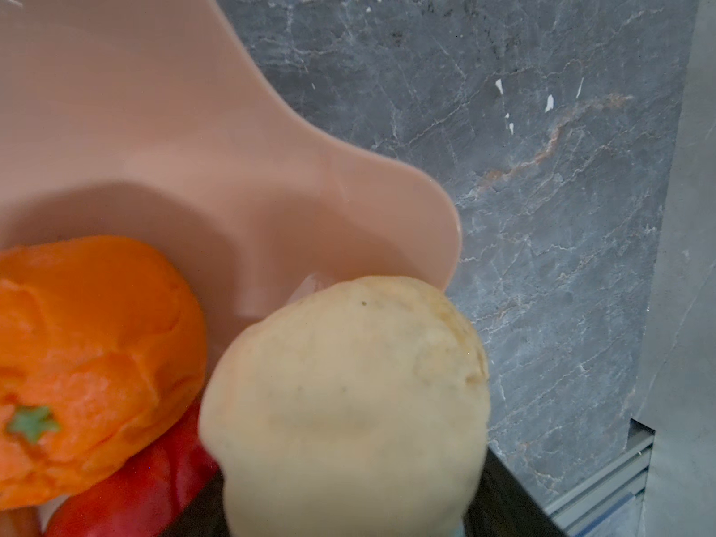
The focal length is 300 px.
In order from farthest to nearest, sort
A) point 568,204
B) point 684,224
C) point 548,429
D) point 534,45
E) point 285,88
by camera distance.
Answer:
point 684,224, point 548,429, point 568,204, point 534,45, point 285,88

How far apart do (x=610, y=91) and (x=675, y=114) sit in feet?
0.35

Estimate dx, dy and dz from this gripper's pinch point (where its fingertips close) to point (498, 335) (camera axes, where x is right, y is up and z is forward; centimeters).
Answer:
(10.0, 0.5, 12.0)

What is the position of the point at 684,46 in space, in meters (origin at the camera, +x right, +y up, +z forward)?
(0.285, 0.181, 0.257)

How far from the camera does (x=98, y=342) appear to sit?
2.73 inches

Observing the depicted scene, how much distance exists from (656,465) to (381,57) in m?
0.53

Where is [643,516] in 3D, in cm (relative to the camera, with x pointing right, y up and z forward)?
(36.8, -29.8, 37.7)

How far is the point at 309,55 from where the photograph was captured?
5.25 inches

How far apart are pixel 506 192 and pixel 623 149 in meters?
0.14

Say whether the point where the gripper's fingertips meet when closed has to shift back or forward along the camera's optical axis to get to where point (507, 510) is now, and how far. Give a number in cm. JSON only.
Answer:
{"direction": "back", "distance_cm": 3.3}

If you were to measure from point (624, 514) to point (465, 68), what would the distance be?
499 mm

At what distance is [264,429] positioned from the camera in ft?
0.21

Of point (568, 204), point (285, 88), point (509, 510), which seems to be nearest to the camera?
point (509, 510)

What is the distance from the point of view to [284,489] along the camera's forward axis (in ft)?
0.20

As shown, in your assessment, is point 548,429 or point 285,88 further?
point 548,429

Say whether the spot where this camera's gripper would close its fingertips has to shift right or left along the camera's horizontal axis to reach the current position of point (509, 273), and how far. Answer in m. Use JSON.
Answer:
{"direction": "right", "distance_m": 0.106}

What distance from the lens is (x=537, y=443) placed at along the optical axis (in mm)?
258

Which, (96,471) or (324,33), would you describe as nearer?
(96,471)

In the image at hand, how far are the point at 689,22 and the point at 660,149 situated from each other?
9.9 cm

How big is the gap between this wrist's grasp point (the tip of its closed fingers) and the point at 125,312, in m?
0.07

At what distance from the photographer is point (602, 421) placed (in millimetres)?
301

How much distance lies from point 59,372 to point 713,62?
1.654 ft

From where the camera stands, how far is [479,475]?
0.07m

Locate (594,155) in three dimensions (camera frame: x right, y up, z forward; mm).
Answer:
(183, 82, 228)

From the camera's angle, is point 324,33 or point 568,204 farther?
point 568,204

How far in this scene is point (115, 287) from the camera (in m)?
0.08

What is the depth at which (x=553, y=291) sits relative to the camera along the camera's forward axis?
0.23m
